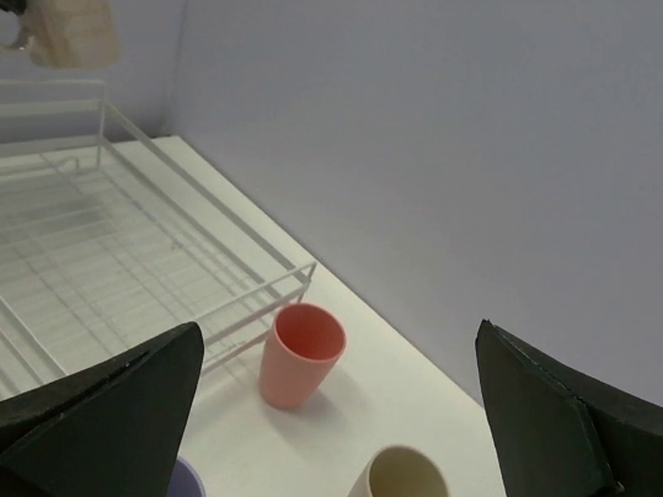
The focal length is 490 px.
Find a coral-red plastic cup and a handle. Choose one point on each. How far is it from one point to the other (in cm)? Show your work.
Coral-red plastic cup: pixel (308, 340), depth ~ 53.9 cm
Handle: pixel (22, 42), depth ~ 46.3 cm
Gap in the image plane ~ 40.2 cm
Depth gap = 53.9 - 46.3 = 7.6 cm
Straight-line distance = sqrt(gap in the image plane**2 + depth gap**2) = sqrt(40.2**2 + 7.6**2) = 40.9 cm
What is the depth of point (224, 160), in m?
0.812
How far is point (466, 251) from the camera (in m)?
0.593
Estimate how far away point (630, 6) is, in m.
0.418
